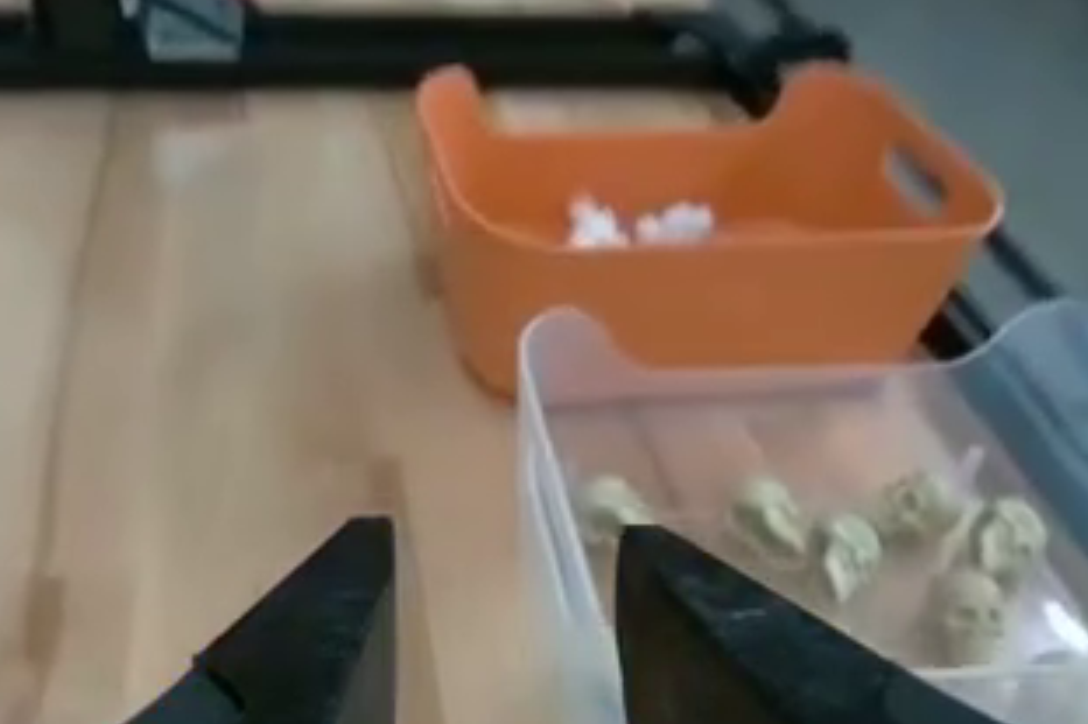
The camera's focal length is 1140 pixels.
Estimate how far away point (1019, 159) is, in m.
2.493
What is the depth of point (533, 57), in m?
0.646
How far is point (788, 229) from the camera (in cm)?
52.1
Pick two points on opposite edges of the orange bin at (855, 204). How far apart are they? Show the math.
Physical size ≈ 20.4 cm
Opposite edges: (441, 233), (996, 187)
Size in the image = √((996 - 441)² + (233 - 187)²) = 557 px
